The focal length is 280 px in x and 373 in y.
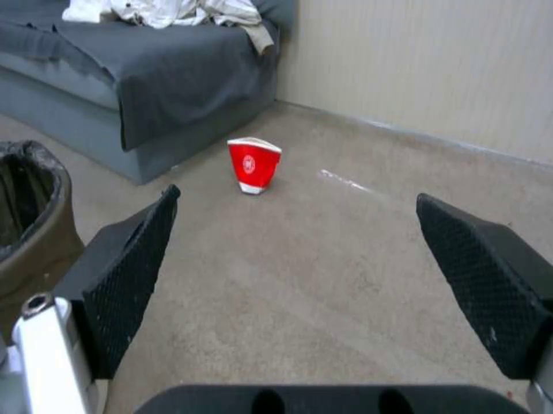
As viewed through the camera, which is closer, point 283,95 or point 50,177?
point 50,177

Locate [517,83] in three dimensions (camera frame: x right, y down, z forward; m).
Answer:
(0.769, -0.301, 0.887)

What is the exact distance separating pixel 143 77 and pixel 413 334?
0.71m

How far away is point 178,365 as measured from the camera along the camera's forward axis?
442 mm

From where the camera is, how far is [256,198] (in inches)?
30.40

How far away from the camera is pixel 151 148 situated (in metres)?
0.78

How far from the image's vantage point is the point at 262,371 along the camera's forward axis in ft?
1.43

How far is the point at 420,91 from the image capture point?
1.03 metres

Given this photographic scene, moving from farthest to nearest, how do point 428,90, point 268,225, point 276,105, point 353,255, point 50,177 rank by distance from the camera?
point 276,105 > point 428,90 > point 268,225 > point 353,255 > point 50,177

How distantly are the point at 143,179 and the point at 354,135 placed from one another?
74.4 cm

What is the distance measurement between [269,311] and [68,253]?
319mm

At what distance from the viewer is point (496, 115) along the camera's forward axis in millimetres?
941

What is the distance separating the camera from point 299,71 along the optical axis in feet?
4.02

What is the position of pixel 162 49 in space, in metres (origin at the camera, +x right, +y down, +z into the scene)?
(-0.295, -0.307, 0.720)

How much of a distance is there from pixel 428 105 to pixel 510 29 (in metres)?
0.27

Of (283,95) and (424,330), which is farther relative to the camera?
(283,95)

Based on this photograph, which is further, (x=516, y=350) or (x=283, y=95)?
(x=283, y=95)

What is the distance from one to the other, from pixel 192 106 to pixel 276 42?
0.47 meters

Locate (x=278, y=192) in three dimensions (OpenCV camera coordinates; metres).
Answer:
(0.004, -0.032, 0.790)

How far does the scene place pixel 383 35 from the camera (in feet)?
3.36

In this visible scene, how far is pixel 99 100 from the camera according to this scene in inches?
27.95

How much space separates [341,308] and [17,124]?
134.1 centimetres

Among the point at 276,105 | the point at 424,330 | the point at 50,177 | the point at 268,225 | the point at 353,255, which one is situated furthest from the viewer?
the point at 276,105
